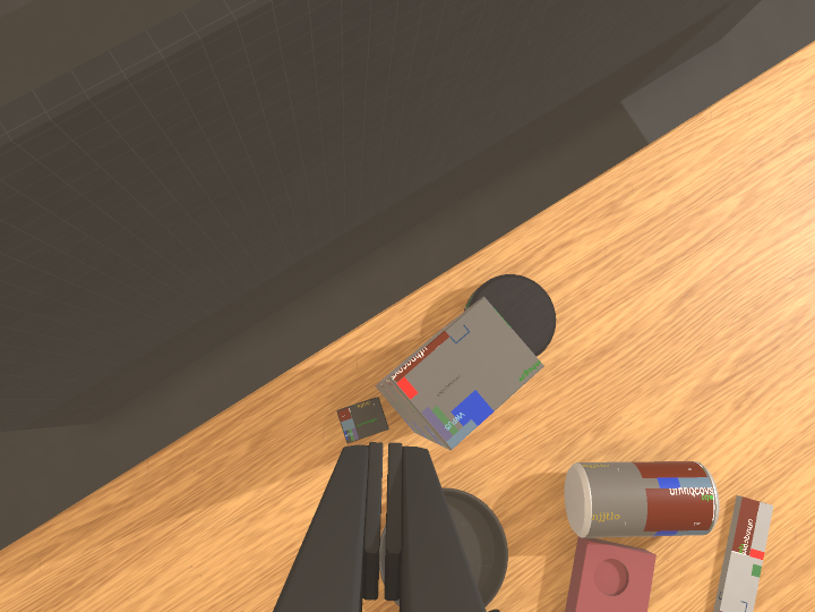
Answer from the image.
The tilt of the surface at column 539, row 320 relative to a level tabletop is 0 deg.
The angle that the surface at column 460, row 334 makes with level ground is 0 deg.
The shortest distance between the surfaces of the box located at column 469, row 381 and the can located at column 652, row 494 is 11.6cm.
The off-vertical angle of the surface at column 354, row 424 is 90 deg.
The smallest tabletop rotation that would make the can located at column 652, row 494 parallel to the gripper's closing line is 2 deg.
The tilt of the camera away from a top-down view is 9 deg.
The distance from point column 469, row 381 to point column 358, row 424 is 18.4cm.
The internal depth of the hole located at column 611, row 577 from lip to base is 0.6cm.
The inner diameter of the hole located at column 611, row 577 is 3.3cm.
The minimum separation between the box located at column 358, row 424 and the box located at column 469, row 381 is 0.6cm.
